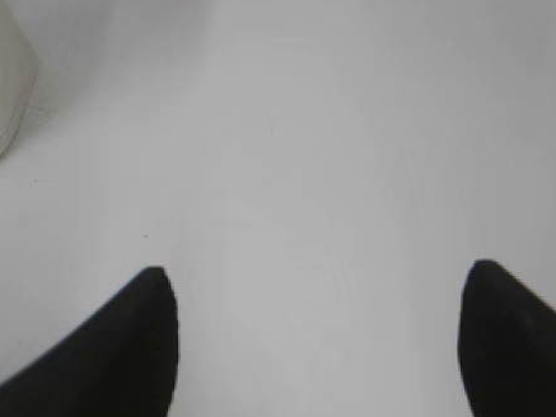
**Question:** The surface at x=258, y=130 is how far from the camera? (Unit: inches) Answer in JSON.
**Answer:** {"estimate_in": 18.5}

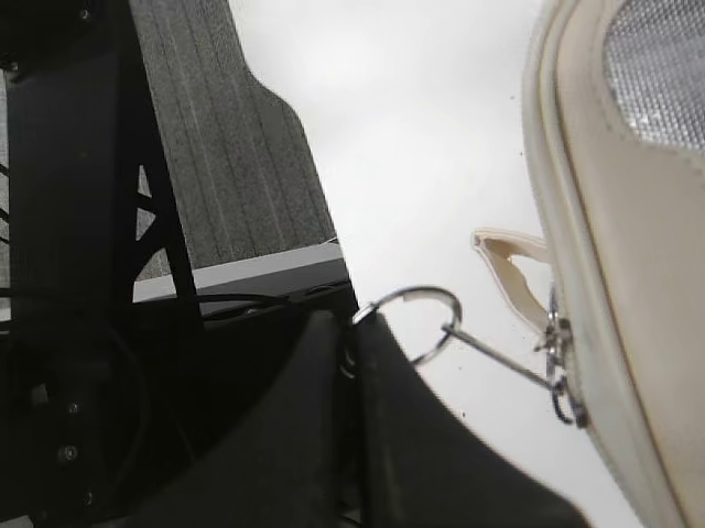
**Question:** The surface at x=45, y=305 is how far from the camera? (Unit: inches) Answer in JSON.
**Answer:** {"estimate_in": 16.4}

